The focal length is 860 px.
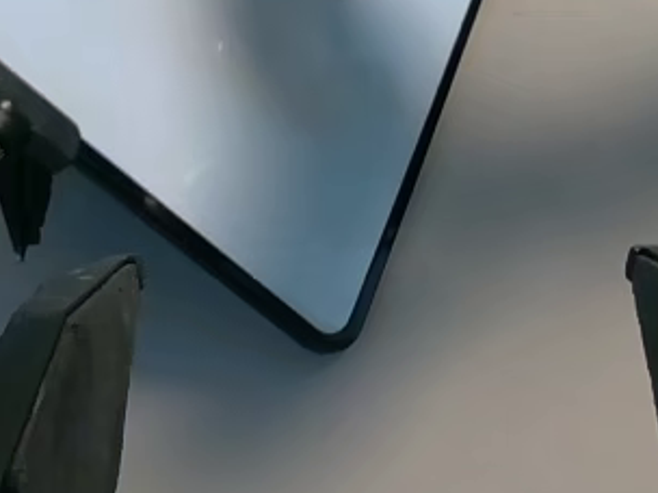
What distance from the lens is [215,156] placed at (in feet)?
0.487

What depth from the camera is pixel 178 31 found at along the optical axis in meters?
0.149

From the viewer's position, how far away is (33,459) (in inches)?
2.68

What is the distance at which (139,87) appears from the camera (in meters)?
0.141

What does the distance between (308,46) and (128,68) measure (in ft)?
0.141

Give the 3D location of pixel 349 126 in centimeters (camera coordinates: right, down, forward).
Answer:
(0.4, -2.4, 17.3)

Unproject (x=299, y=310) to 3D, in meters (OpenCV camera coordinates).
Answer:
(-0.005, 0.011, 0.154)

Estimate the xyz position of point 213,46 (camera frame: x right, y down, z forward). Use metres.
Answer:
(-0.021, -0.036, 0.154)

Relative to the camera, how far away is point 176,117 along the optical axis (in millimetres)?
145

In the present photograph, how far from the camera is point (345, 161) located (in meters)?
0.170

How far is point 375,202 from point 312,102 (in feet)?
0.077

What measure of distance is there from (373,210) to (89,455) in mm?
99

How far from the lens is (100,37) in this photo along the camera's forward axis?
0.453ft

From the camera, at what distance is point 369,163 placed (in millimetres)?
174

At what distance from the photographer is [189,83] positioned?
0.486 ft
